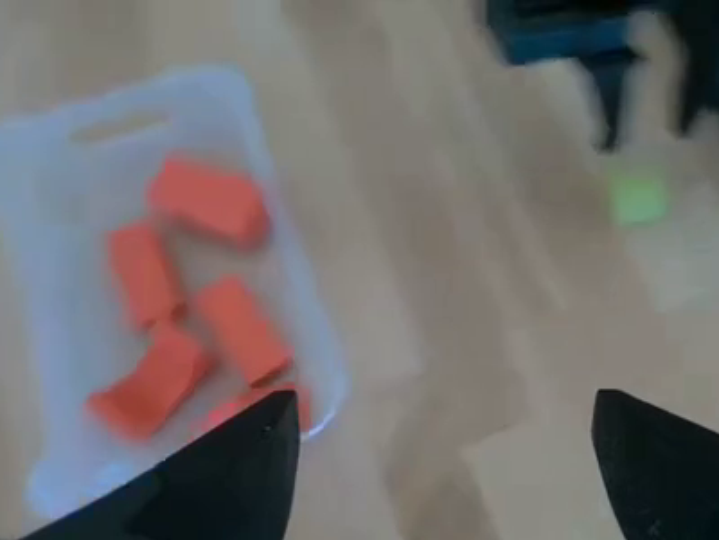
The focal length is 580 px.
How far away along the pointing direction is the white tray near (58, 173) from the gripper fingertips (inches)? 9.0 in.
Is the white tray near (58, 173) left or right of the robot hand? Left.
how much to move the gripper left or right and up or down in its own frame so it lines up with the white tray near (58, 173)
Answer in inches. Left by 7.7 in, up by 0.8 in.
